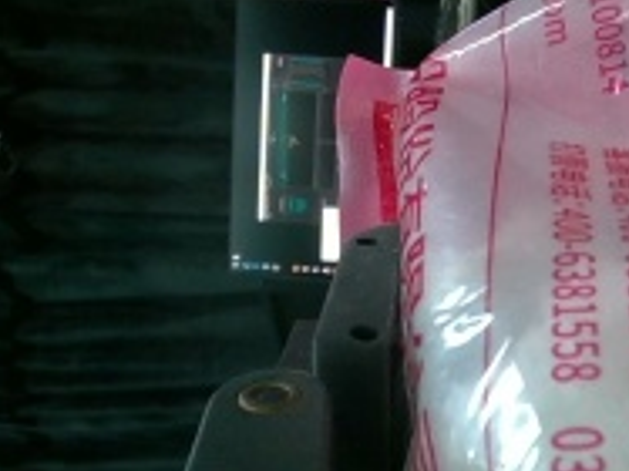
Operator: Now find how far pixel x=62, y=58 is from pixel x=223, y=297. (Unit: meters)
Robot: Approximately 0.735m.
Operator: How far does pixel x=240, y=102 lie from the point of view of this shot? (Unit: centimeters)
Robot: About 181.0cm from the camera.
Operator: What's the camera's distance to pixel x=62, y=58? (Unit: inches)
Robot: Pixel x=62, y=58 sits about 80.7in away.
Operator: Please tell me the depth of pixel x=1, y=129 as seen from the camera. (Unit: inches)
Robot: 82.8in from the camera.
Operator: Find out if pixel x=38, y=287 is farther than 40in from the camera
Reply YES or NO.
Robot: YES
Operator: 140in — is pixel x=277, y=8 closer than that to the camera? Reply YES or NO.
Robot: YES
